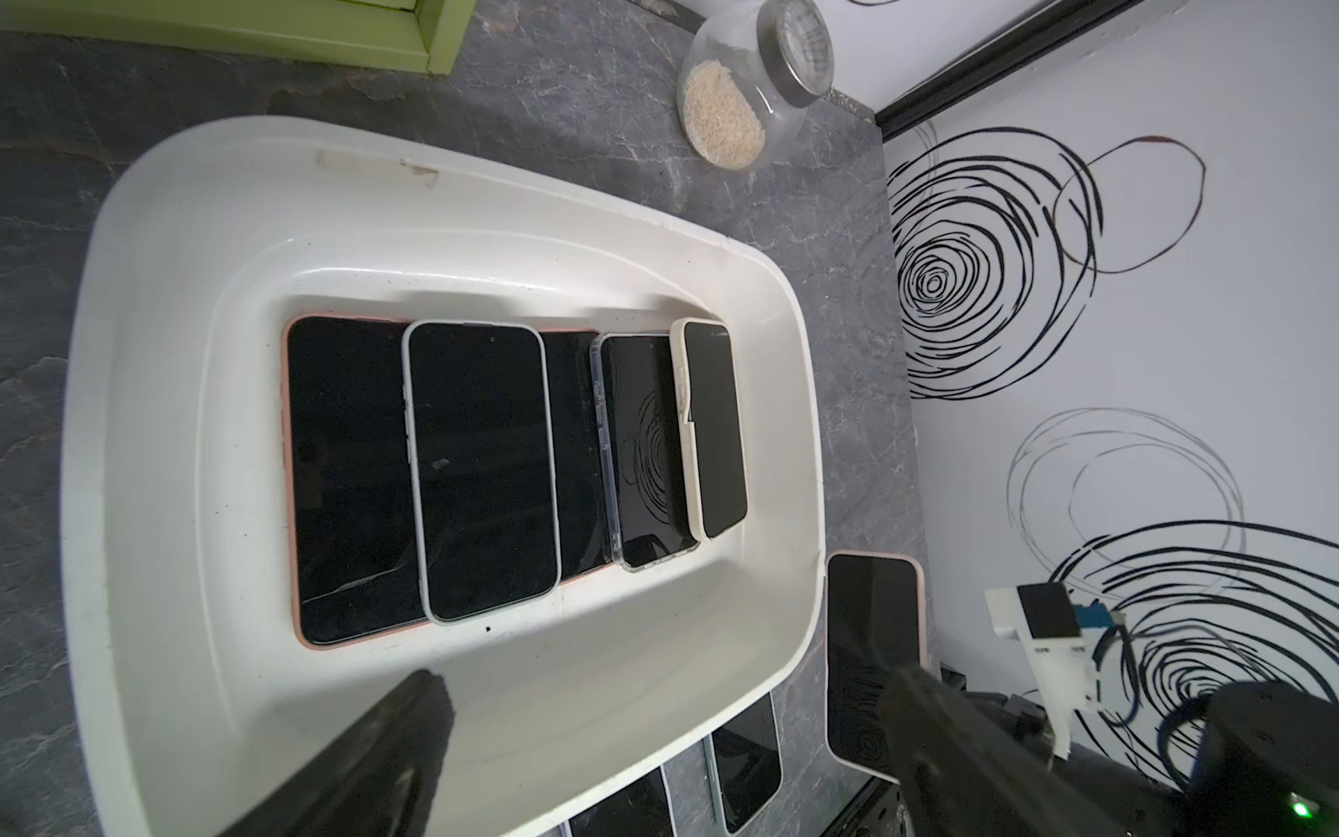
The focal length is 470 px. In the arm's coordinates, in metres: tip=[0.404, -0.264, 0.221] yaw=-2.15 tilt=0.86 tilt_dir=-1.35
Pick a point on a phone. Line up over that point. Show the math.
Phone: pixel (476, 381)
Spot straight below the gripper: (438, 560)
Offset right in the image ≈ 0.014 m
Offset up in the image ≈ 0.087 m
Image right, in the arm's axes = (cos(yaw), sin(yaw)) = (cos(-2.15), sin(-2.15)) = (-0.547, -0.837)
Image up, in the arm's axes = (-sin(yaw), cos(yaw)) = (0.837, -0.547)
Move = offset right × image right + offset up × image up = 0.014 × (-0.547, -0.837) + 0.087 × (0.837, -0.547) = (0.065, -0.059) m
New position = tip + move = (0.404, -0.264) + (0.065, -0.059) = (0.469, -0.323) m
Distance to move = √(0.065² + (-0.059)²) = 0.088 m
Lined up to begin with (within 0.02 m)? 0.088 ≥ 0.02, so no
